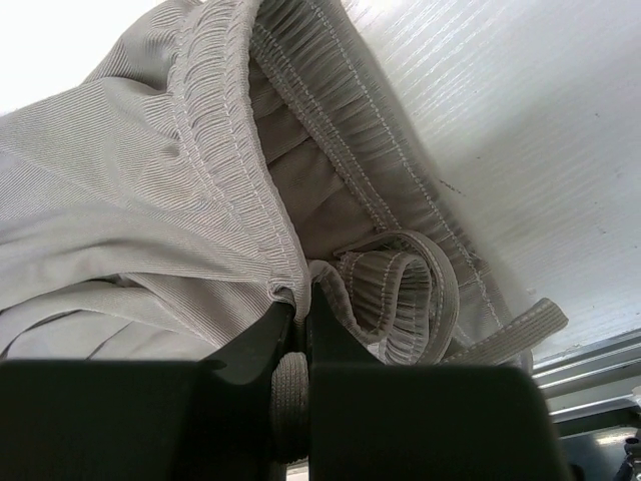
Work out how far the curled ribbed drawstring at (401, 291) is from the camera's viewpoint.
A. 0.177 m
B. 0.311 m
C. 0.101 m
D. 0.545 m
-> A
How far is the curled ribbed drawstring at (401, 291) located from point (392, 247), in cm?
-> 2.1 cm
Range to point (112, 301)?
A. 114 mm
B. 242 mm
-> B
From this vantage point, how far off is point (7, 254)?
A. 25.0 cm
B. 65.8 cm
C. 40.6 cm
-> A
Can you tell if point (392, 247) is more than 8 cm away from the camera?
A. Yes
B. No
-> A
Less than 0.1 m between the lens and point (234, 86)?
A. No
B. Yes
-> A
